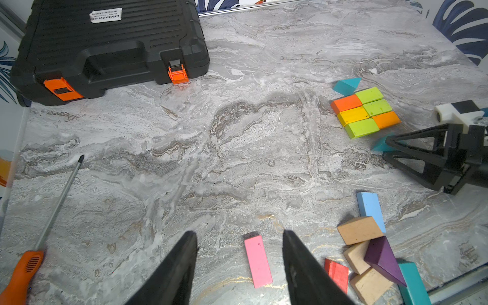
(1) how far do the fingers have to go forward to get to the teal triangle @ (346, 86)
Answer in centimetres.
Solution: about 34.5 cm
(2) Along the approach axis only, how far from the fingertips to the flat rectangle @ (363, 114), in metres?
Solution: about 0.297 m
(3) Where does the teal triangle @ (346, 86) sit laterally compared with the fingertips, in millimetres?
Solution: right by 245 mm
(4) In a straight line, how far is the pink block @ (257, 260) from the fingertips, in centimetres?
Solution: about 20.6 cm
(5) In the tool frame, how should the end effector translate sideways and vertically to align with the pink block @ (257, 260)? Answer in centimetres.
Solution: right by 2.6 cm, then down by 18.0 cm
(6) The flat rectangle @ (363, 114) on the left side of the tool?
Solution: nope
